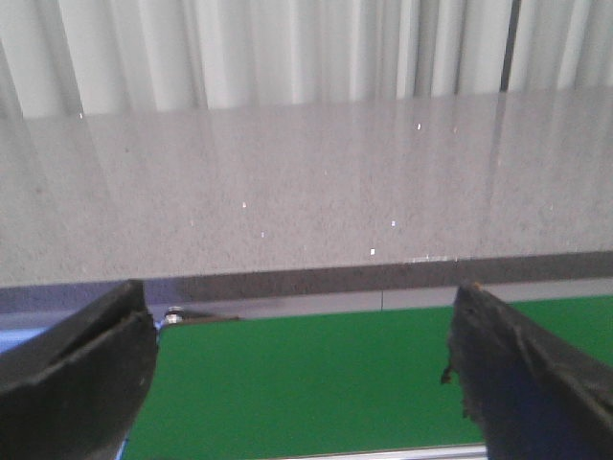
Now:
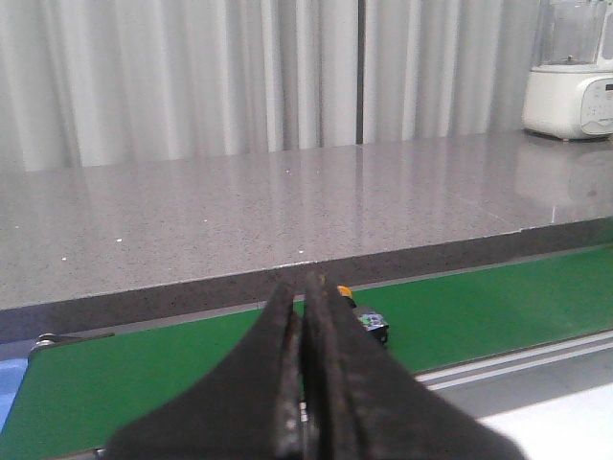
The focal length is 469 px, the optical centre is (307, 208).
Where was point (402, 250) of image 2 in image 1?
[565, 255]
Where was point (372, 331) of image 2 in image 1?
hidden
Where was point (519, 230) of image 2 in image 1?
out of view
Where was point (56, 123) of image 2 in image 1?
[185, 63]
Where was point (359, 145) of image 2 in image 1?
[504, 93]
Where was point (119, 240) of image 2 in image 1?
[243, 205]
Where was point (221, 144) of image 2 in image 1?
[346, 88]
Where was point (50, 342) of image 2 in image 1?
[178, 318]
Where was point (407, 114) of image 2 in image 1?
[569, 56]
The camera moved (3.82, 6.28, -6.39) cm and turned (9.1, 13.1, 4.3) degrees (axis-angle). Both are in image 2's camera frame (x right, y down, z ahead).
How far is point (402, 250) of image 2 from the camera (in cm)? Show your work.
Same point in image 1: (565, 255)
Lens distortion: small
Without the rotation = (565, 255) rotated by (-9.1, -13.1, -4.3) degrees = (448, 310)
Parallax in y = 310 - 250 = 60 px
Pixels from centre = 310 - 208 = 102 px
Depth = (focal length * move down - pixels from centre * move ahead) / parallax = (469 * 6.28 - 102 * (-6.39)) / 60 = (2945.32 - (-651.78)) / 60 = 3597.1 / 60 = 60.0 cm
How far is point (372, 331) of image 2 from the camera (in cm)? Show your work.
Same point in image 1: hidden, so can't triangulate
Depth by eye ~ 45.3 cm
